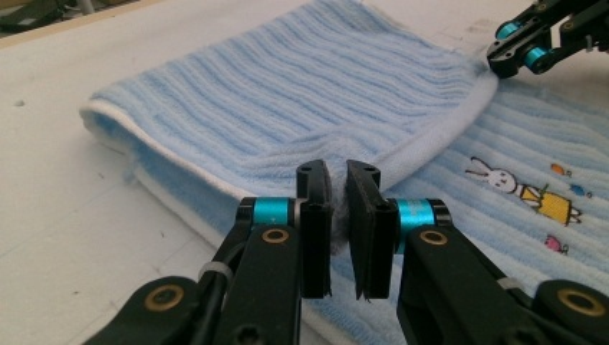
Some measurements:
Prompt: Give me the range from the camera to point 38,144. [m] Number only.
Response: 0.182

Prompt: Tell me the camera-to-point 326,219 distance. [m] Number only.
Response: 0.080

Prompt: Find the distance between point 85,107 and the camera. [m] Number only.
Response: 0.176

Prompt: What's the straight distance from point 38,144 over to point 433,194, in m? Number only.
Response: 0.228

